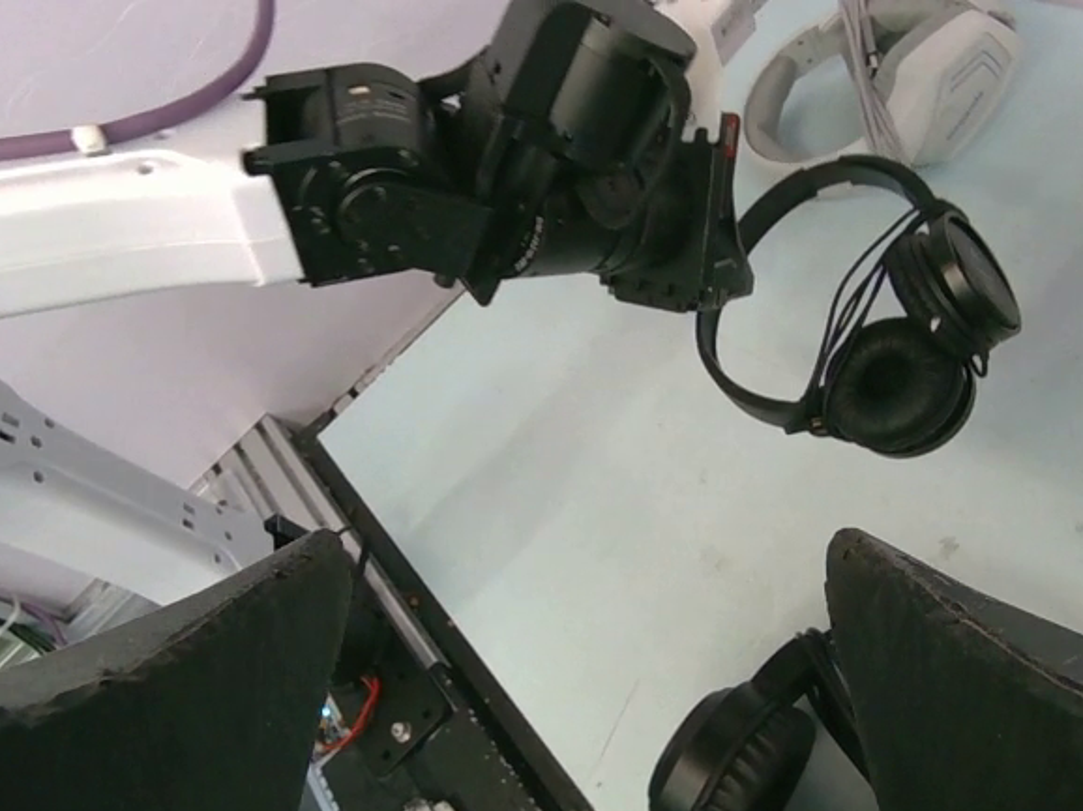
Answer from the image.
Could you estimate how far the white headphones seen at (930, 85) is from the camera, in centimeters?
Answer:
~56.6 centimeters
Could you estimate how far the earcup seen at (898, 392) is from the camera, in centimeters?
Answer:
~38.9 centimeters
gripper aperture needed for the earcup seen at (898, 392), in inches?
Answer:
~2.6 inches
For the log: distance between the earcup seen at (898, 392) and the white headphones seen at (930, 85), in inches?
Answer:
~12.0 inches
